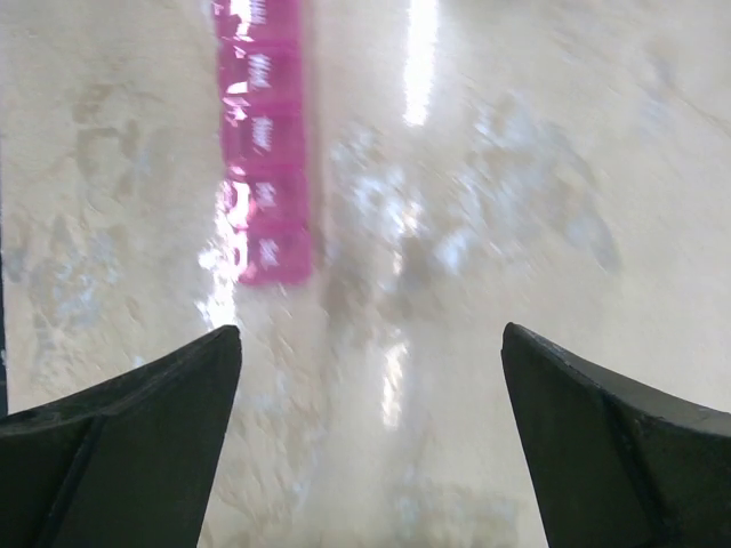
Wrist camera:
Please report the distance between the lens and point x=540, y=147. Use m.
About 0.243 meters.
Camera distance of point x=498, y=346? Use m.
The camera is 0.256 meters from point x=498, y=346.
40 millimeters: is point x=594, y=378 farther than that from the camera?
yes
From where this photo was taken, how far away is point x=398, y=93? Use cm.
23.5 centimeters, roughly.
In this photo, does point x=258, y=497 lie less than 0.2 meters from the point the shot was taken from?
no
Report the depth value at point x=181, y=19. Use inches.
Approximately 8.9 inches.
